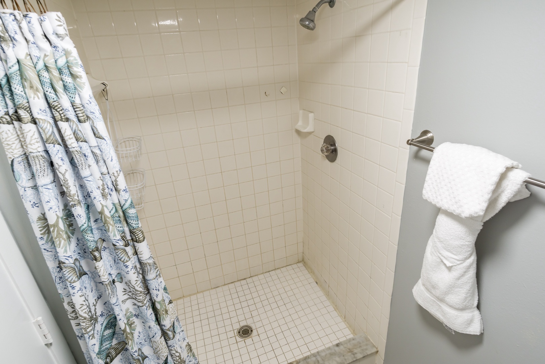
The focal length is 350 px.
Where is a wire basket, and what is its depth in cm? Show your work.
Position in the image: (136, 185)
Edge pixels: (134, 168), (139, 209)
Size in the image = sqrt((139 - 134)^2 + (209 - 168)^2) = 41 px
Physical size ≈ 19.7 cm
Distance = focal length * physical size / size in the image = 350 * 19.7 / 41 = 168.2 cm
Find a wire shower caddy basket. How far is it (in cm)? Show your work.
Position in the image: (128, 155)
Edge pixels: (103, 82), (143, 206)
Size in the image = sqrt((143 - 103)^2 + (206 - 82)^2) = 130 px
Physical size ≈ 60.2 cm
Distance = focal length * physical size / size in the image = 350 * 60.2 / 130 = 162.1 cm
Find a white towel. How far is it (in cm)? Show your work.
Position in the image: (460, 228)
Edge pixels: (443, 323), (478, 148)
Size in the image = sqrt((478 - 443)^2 + (323 - 148)^2) = 178 px
Physical size ≈ 47.0 cm
Distance = focal length * physical size / size in the image = 350 * 47.0 / 178 = 92.4 cm
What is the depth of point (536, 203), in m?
0.838
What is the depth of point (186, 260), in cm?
192.5
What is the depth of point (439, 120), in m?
1.017
